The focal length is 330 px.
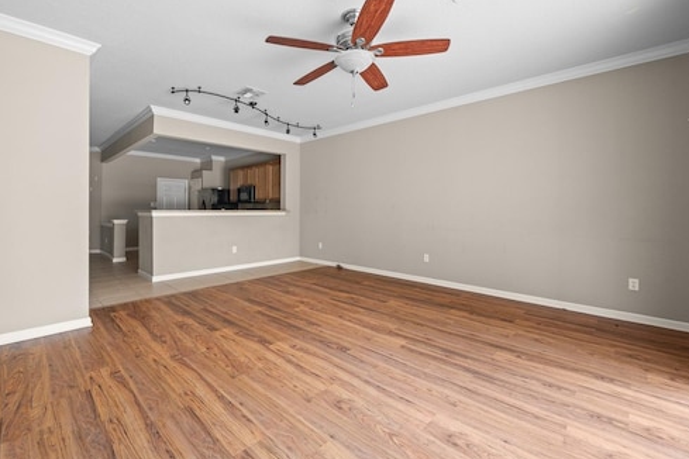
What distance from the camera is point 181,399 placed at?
1884 millimetres

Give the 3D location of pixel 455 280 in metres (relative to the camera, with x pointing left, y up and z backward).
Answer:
(-1.47, -0.66, -4.51)

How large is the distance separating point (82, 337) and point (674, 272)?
5.18 metres

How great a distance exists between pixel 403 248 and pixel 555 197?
205 cm

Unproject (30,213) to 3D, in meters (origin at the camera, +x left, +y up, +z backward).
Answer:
(2.59, 0.14, -2.53)

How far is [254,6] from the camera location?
2205mm

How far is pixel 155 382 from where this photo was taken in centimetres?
204

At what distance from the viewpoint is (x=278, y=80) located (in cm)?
356

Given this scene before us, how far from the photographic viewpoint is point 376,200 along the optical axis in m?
5.31

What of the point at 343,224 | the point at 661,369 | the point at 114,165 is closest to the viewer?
the point at 661,369

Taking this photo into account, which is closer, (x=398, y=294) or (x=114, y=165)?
(x=398, y=294)

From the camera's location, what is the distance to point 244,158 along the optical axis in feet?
24.5

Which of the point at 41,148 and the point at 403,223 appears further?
the point at 403,223

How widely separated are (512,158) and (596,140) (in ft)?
2.58

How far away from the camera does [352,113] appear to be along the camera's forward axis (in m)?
4.88

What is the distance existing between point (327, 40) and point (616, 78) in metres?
2.89

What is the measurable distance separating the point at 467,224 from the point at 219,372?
3.41m

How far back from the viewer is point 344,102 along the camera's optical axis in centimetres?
434

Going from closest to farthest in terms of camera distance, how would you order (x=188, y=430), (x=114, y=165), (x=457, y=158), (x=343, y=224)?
1. (x=188, y=430)
2. (x=457, y=158)
3. (x=343, y=224)
4. (x=114, y=165)

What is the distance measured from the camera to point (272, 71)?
329 centimetres

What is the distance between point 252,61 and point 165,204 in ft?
20.6

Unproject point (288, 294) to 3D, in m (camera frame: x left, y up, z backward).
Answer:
(0.72, -0.80, -4.11)

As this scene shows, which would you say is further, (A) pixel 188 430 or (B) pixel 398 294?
(B) pixel 398 294
